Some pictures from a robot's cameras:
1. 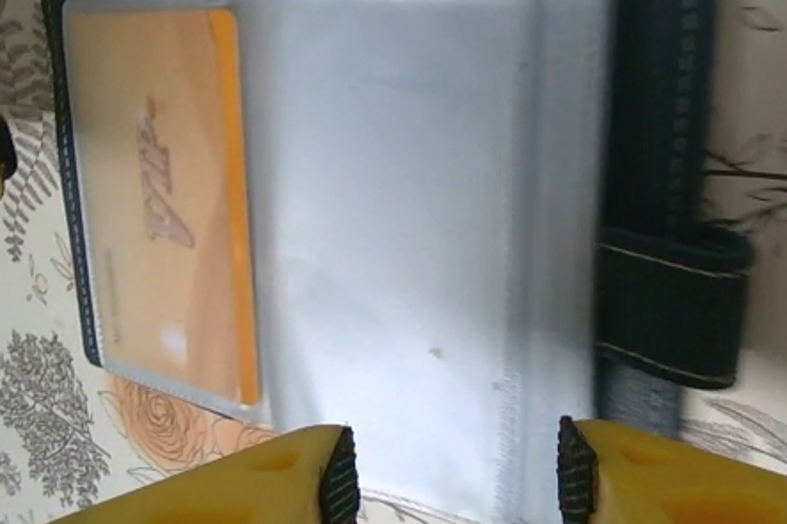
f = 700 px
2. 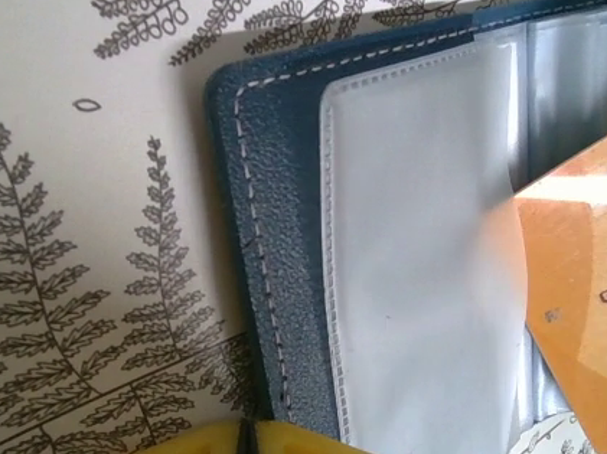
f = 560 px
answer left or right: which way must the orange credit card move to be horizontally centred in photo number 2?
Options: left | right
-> left
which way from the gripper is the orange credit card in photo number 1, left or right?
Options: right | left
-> left
